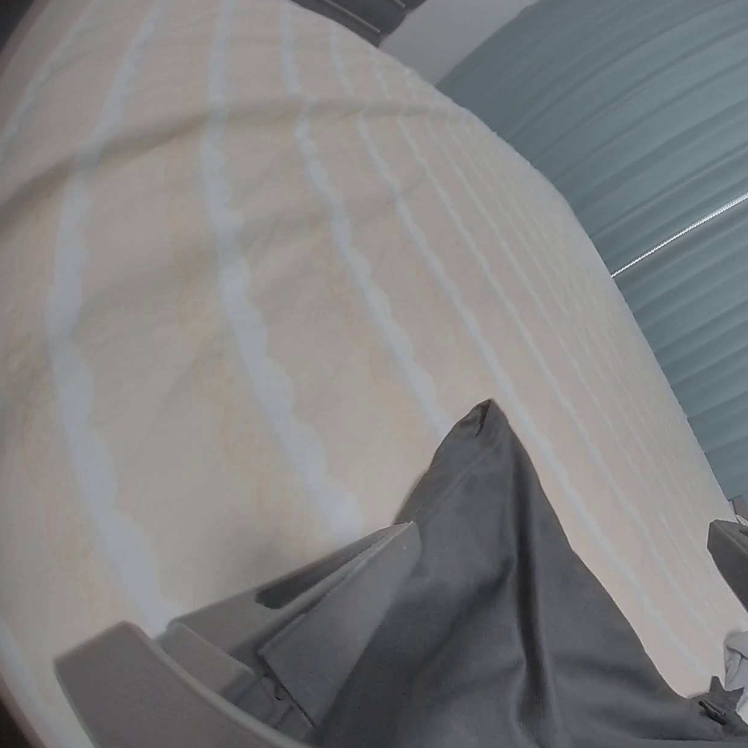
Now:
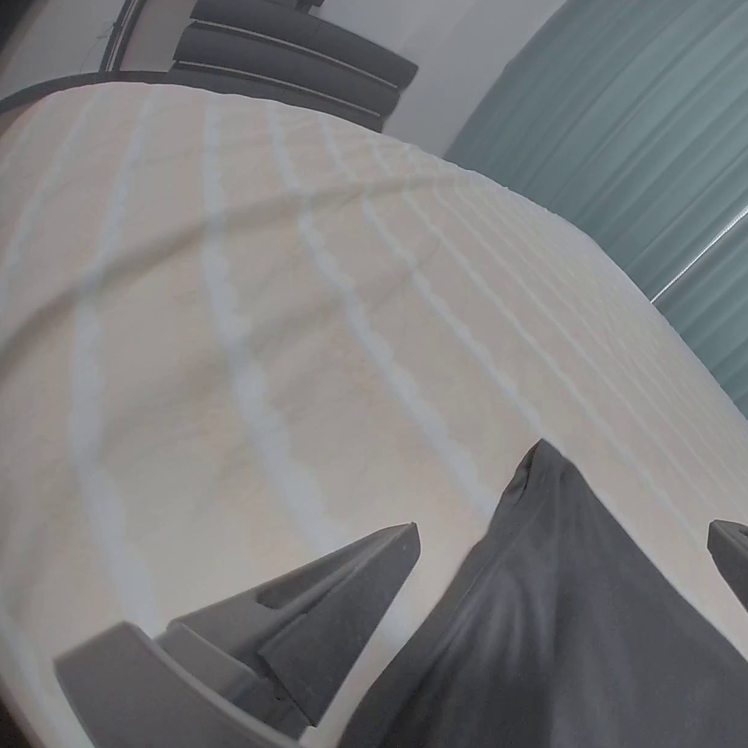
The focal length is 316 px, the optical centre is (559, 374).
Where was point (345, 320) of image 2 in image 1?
[329, 233]
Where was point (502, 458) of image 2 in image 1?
[459, 388]
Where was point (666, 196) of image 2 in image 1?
[649, 177]
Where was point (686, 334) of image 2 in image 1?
[638, 313]
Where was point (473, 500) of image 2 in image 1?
[430, 420]
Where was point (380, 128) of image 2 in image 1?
[379, 44]
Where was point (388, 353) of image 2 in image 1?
[366, 271]
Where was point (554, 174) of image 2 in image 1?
[544, 129]
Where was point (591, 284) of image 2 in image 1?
[559, 245]
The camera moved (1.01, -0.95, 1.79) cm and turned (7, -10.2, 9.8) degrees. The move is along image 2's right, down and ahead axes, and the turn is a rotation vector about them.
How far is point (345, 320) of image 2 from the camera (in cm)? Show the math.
Same point in image 1: (329, 233)
Lens distortion: too large to triangulate
Depth ≈ 16.5 cm
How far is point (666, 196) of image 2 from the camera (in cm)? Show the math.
Same point in image 1: (649, 177)
Lens distortion: too large to triangulate
Depth ≈ 124.4 cm
